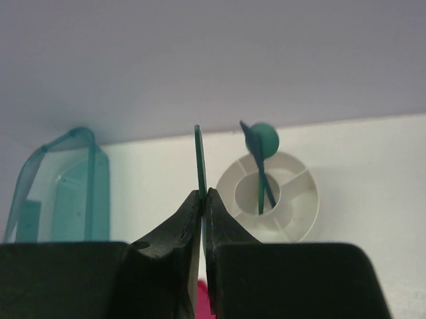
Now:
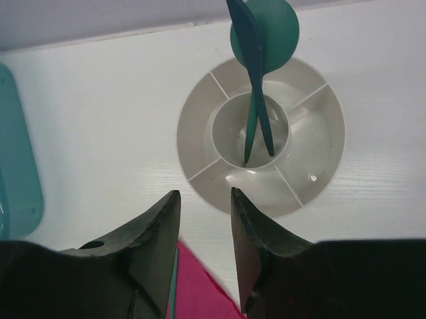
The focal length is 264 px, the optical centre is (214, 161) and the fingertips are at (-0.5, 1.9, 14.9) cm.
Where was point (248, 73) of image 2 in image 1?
[255, 160]
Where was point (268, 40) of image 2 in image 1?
[262, 143]
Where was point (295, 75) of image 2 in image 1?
[290, 164]
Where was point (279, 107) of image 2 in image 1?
[276, 181]
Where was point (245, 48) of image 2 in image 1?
[251, 147]
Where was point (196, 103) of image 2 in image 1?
[227, 177]
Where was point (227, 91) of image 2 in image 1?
[247, 171]
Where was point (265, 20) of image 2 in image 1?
[260, 134]
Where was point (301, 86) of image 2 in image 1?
[295, 171]
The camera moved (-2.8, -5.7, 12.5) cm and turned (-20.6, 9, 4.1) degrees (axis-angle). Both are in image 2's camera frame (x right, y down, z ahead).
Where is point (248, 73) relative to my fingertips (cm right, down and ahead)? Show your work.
In image 1: (255, 160)
Lens distortion: small
Corrected for the turn = (255, 160) rotated by (20.6, -9, -4.1) degrees = (210, 59)
Disparity in x = 210 - 248 = -38 px
Pixels from centre = 210 - 214 = -4 px
Depth = (focal length * move right - pixels from centre * move ahead) / disparity = (264 * (-2.8) - (-4) * 12.5) / (-38) = (-739.2 - (-50)) / (-38) = -689.2 / (-38) = 18.1 cm
Right of the camera = (x - centre x) * depth / focal length = (248 - 214) * 18.1 / 264 = 2.3 cm
Down from the camera = (y - centre y) * depth / focal length = (73 - 161) * 18.1 / 264 = -6.0 cm
Offset = (right, down, depth) - fingertips = (2.3, -6.0, 18.1) - (-0.5, 1.9, 14.9) = (2.8, -7.9, 3.2) cm
Between the fingers? no
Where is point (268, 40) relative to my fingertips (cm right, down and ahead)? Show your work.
In image 1: (262, 143)
Lens distortion: small
Corrected for the turn = (262, 143) rotated by (20.6, -9, -4.1) degrees = (217, 39)
Disparity in x = 217 - 268 = -51 px
Pixels from centre = 217 - 214 = 3 px
Depth = (focal length * move right - pixels from centre * move ahead) / disparity = (264 * (-2.8) - 3 * 12.5) / (-51) = (-739.2 - 37.5) / (-51) = -776.7 / (-51) = 15.2 cm
Right of the camera = (x - centre x) * depth / focal length = (268 - 214) * 15.2 / 264 = 3.1 cm
Down from the camera = (y - centre y) * depth / focal length = (40 - 161) * 15.2 / 264 = -7.0 cm
Offset = (right, down, depth) - fingertips = (3.1, -7.0, 15.2) - (-0.5, 1.9, 14.9) = (3.6, -8.9, 0.3) cm
Between the fingers? no
